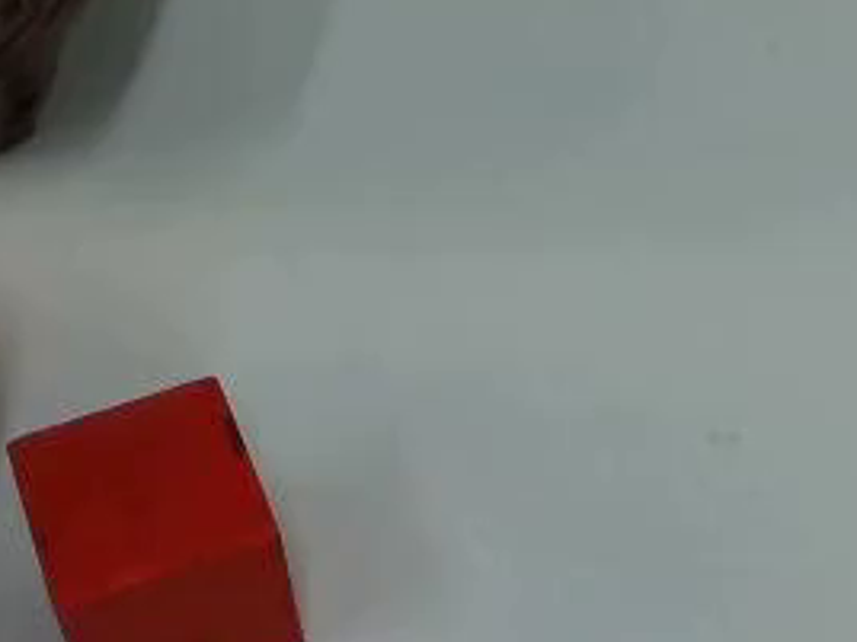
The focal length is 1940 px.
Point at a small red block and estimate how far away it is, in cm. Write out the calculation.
Location: (142, 496)
Edges: (48, 583), (270, 509)
Apparent size = √((270 − 48)² + (583 − 509)²) = 234 px
Real size ≈ 4.8 cm
Depth = focal length × real size / apparent size = 1940 × 4.8 / 234 = 39.8 cm
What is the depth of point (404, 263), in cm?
52.7
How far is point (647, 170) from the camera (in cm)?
54.7
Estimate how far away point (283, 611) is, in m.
0.435
